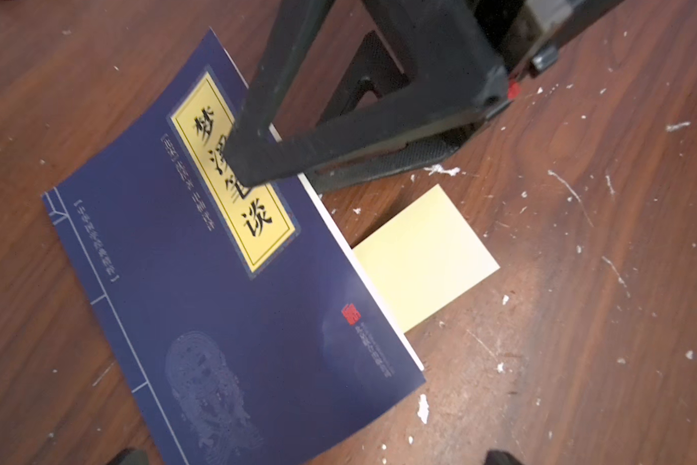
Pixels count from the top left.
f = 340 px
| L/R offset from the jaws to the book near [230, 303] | 41 mm to the left |
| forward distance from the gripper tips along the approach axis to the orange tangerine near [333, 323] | not in the image |
